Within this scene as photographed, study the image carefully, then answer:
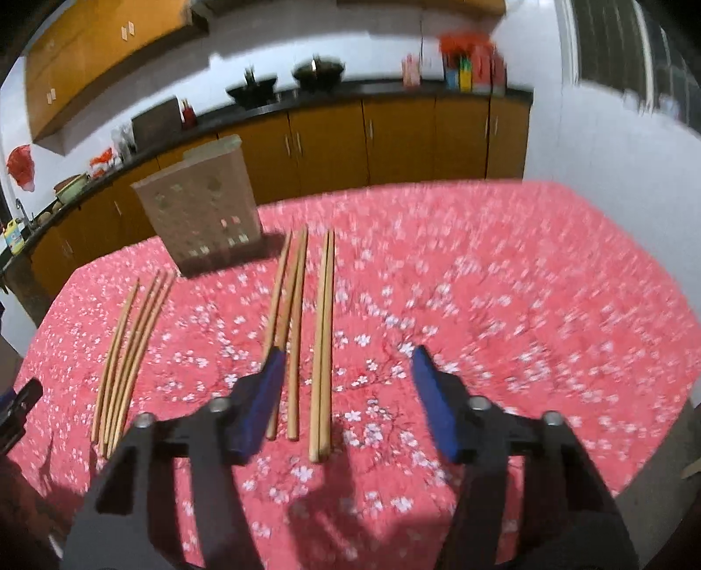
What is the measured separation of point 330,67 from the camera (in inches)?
44.34

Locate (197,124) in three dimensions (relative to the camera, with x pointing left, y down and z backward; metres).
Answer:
(1.046, -1.114, -1.391)

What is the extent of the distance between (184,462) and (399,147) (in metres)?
1.541

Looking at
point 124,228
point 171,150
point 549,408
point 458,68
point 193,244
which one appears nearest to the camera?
point 549,408

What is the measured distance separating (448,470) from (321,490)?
0.081 m

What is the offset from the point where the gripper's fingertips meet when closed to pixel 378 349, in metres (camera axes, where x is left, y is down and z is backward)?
(-0.022, 0.014, -0.079)

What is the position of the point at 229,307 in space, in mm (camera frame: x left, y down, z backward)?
(126, 22, -262)

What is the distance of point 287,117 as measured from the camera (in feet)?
3.678

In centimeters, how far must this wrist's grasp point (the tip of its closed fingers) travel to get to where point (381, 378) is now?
7.0

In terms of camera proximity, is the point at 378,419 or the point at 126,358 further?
the point at 126,358

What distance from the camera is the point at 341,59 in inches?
52.83

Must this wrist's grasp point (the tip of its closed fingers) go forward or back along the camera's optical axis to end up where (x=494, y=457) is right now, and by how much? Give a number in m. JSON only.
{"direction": "back", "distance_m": 0.078}

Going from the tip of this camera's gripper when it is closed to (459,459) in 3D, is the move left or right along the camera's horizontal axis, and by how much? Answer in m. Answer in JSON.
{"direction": "right", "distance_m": 0.029}

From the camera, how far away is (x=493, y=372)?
17.6 cm

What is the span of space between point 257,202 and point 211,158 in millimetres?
1267

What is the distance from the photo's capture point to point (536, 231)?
0.312 metres

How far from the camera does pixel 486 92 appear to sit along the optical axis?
3.785ft

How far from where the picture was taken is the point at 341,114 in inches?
45.75

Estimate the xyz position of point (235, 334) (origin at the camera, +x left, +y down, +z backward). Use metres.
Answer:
(0.106, 0.045, -0.233)

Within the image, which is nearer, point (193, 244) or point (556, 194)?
point (193, 244)

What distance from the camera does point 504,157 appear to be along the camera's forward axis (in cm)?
143.2

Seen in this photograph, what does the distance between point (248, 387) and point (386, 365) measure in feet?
0.439

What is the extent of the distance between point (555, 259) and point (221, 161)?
400mm

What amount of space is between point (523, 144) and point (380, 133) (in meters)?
1.052

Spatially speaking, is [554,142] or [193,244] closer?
[193,244]

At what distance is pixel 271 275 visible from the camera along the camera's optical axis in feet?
0.961

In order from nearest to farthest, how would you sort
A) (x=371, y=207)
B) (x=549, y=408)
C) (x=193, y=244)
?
(x=549, y=408) < (x=193, y=244) < (x=371, y=207)
